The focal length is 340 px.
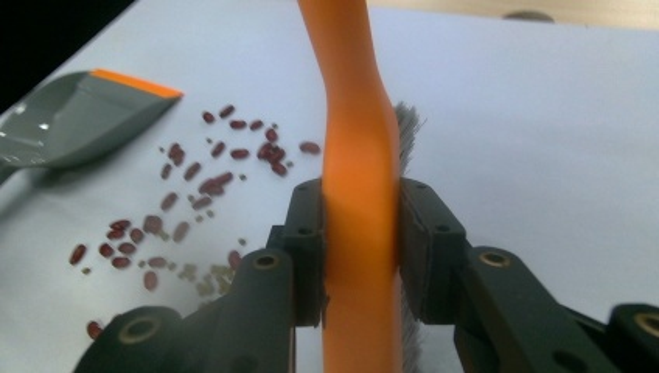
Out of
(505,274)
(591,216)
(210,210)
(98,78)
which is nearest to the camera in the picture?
(505,274)

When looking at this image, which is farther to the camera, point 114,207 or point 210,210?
point 114,207

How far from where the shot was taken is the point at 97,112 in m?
0.378

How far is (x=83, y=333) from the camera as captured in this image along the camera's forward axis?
23.2 centimetres

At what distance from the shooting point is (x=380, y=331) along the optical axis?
0.275ft

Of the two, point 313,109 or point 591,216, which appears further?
point 313,109

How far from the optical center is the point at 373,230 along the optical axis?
0.087 m

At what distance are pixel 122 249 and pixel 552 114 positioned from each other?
32.6 centimetres

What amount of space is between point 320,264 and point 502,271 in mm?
38

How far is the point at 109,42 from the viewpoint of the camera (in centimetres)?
47.3

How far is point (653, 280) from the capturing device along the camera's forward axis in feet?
0.535

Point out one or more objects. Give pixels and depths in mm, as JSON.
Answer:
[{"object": "handle", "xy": [358, 156], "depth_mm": 87}, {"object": "beans", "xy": [213, 187], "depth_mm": 269}, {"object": "dustpan", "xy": [78, 117], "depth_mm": 384}]

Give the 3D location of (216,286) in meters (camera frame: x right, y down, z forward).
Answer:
(-0.074, 0.067, 0.223)

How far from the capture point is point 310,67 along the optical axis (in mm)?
320

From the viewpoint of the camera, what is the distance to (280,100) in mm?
307

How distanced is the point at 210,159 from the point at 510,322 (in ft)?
0.906

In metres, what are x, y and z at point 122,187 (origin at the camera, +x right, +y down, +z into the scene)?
(-0.187, 0.002, 0.303)

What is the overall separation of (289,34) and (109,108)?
0.713 feet
